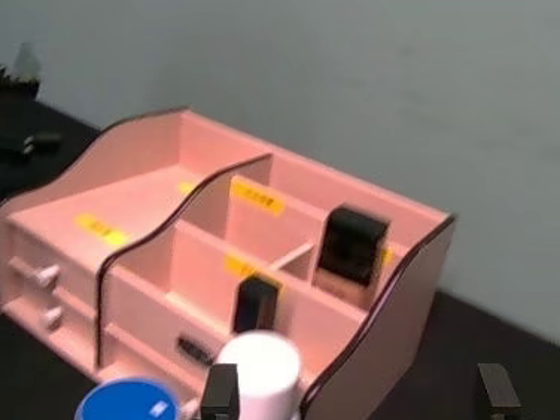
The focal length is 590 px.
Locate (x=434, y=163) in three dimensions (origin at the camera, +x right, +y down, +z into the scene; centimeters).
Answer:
(15.5, -4.7, 57.9)

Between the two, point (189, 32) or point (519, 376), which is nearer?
point (519, 376)

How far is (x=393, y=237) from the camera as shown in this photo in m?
0.45

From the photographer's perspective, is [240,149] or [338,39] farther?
[338,39]

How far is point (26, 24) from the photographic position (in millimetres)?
905

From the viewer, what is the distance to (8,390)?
0.40 metres

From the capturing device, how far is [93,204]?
0.48 metres

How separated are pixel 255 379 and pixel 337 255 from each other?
0.489 feet

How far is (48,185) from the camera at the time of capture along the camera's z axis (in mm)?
464

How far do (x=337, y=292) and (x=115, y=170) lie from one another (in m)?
0.23

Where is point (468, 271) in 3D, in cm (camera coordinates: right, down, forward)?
(19.4, 6.4, 59.1)

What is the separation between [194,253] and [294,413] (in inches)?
7.26

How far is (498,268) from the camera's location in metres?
0.57

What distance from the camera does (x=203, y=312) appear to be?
0.43 meters

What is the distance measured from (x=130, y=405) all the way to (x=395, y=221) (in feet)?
0.75

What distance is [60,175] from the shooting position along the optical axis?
0.47 metres

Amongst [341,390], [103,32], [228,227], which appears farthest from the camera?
[103,32]

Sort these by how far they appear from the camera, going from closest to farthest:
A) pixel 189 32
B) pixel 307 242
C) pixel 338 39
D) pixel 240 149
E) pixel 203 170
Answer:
pixel 307 242 < pixel 240 149 < pixel 203 170 < pixel 338 39 < pixel 189 32

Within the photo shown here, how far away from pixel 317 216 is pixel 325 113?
24.1cm

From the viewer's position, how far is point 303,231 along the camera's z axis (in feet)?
1.43

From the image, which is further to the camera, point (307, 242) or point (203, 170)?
point (203, 170)

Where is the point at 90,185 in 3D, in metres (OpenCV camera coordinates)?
(-0.155, -0.021, 0.496)

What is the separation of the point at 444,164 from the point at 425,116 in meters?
0.05
